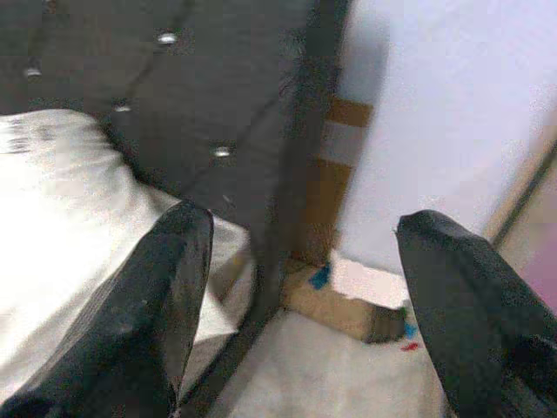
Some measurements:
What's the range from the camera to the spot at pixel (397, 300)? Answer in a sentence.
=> The spot at pixel (397, 300) sits about 100.9 centimeters away.
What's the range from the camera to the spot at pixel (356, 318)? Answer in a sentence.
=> The spot at pixel (356, 318) sits about 99.7 centimeters away.
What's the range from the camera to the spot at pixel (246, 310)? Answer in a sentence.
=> The spot at pixel (246, 310) sits about 82.5 centimeters away.
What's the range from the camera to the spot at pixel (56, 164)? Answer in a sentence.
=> The spot at pixel (56, 164) sits about 55.4 centimeters away.
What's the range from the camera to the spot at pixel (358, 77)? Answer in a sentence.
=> The spot at pixel (358, 77) sits about 86.7 centimeters away.
